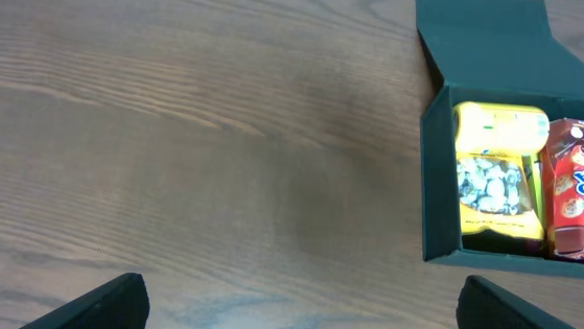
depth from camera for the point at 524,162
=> 369 millimetres
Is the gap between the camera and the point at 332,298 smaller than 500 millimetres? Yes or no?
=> Yes
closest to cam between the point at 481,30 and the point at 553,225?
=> The point at 553,225
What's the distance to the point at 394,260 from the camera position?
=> 370 millimetres
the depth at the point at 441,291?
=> 357 millimetres
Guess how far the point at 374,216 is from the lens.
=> 389 millimetres
